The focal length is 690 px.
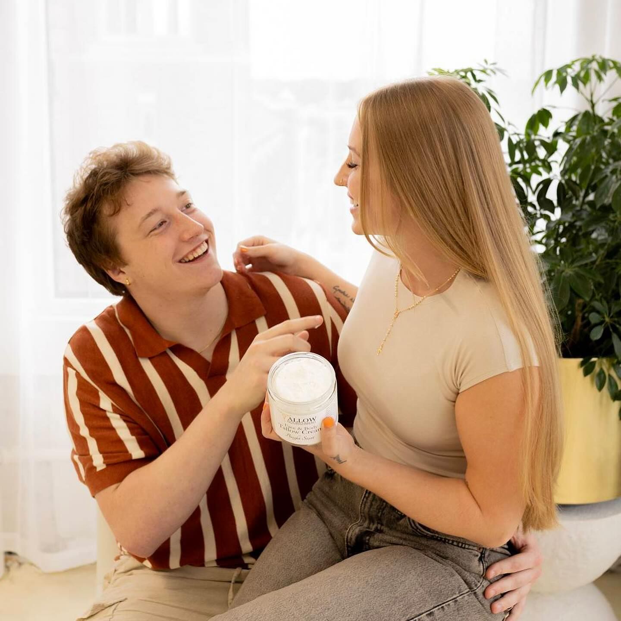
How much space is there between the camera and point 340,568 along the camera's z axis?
1080 mm

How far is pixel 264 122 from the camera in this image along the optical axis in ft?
6.63

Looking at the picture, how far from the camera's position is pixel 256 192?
6.77 feet

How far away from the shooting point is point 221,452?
3.83 feet

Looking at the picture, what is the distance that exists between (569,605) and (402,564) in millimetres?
787

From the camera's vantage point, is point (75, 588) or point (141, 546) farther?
point (75, 588)

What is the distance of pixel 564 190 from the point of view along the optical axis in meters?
1.66

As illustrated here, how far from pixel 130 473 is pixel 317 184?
3.68ft

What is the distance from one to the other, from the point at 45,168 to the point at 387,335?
135 cm

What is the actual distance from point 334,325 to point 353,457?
1.56 ft

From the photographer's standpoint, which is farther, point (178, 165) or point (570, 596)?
point (178, 165)

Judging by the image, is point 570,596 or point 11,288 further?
point 11,288

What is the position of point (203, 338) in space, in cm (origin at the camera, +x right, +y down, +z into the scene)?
(-22, 6, 140)

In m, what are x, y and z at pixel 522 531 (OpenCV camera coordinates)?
(0.36, 0.37, 1.16)

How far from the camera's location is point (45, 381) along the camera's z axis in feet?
6.92

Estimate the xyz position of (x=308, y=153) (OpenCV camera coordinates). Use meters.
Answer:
(-0.01, -0.47, 2.04)

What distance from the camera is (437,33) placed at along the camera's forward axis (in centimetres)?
197

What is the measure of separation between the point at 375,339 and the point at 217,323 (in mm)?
401

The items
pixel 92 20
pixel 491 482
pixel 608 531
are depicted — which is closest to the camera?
pixel 491 482

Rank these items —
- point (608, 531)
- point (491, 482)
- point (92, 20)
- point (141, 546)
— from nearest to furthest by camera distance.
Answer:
point (491, 482), point (141, 546), point (608, 531), point (92, 20)

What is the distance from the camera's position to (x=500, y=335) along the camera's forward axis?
97cm

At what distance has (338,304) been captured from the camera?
4.92 ft

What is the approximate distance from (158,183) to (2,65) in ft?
3.01
